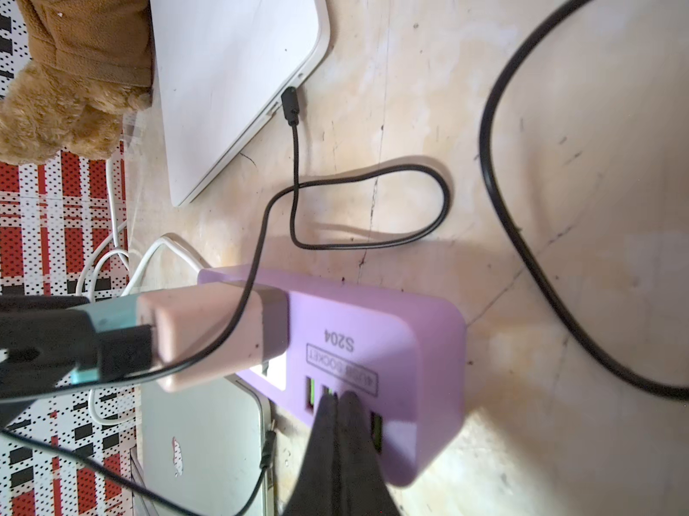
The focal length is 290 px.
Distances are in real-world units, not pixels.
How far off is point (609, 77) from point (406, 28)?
69 millimetres

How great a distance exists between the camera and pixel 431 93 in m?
0.106

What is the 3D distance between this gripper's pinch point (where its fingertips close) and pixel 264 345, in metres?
0.036

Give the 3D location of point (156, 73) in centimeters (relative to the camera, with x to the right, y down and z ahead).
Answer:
(-22.2, -20.3, 33.0)

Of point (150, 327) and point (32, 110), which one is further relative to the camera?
point (32, 110)

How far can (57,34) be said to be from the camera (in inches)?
10.41

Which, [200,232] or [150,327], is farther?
[200,232]

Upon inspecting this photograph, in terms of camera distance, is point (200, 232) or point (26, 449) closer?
point (200, 232)

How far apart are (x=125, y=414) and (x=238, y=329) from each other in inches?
23.50

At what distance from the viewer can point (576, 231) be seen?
81 millimetres

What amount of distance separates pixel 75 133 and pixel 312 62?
39.3cm

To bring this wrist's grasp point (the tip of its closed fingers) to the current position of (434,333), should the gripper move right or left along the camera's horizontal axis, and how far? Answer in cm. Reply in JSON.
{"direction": "right", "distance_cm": 2.9}

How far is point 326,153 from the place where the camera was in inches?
5.65

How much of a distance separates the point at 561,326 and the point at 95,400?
0.660m

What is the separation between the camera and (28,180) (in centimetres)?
42.1

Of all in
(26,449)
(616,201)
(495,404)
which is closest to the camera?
(616,201)

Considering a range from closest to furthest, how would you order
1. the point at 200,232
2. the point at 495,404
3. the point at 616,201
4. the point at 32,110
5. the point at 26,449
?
the point at 616,201
the point at 495,404
the point at 200,232
the point at 32,110
the point at 26,449

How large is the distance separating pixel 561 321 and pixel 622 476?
38mm

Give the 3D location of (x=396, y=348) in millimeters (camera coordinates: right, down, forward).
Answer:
(15, 24, 84)

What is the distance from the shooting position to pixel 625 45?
0.239ft

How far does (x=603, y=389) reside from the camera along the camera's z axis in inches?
3.11

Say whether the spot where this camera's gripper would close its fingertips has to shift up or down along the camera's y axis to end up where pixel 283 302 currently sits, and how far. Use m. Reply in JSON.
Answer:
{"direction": "up", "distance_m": 0.033}

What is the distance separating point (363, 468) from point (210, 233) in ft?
0.718

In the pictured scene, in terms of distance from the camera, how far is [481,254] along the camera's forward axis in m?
0.098

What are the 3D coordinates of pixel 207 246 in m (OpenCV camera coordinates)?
(-0.118, -0.010, 0.245)

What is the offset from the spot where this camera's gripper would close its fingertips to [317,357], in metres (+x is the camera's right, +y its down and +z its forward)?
(-0.008, -0.015, 0.010)

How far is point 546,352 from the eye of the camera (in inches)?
3.42
